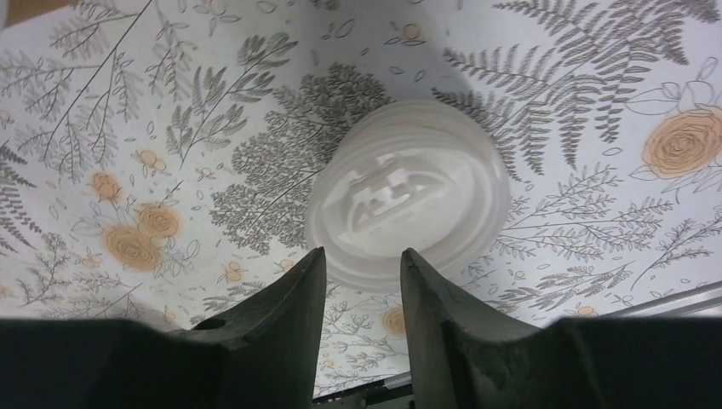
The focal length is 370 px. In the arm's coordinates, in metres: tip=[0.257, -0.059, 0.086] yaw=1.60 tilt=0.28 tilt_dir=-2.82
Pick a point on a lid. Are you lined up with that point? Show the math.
Lid: at (412, 185)
Going straight down, the gripper lands at: (369, 204)
Offset right in the image ≈ 0.020 m
Offset up in the image ≈ 0.009 m
Image right, in the arm's axes = (cos(yaw), sin(yaw)) = (cos(1.60), sin(1.60)) = (-0.029, 1.000)
Image up, in the arm's axes = (-sin(yaw), cos(yaw)) = (-1.000, -0.029)
Move = offset right × image right + offset up × image up = 0.020 × (-0.029, 1.000) + 0.009 × (-1.000, -0.029) = (-0.010, 0.020) m
Target = tip + move = (0.257, -0.059) + (-0.010, 0.020) = (0.247, -0.039) m
Distance to move = √((-0.010)² + 0.020²) = 0.022 m
Lined up (within 0.02 m)? 0.022 ≥ 0.02, so no
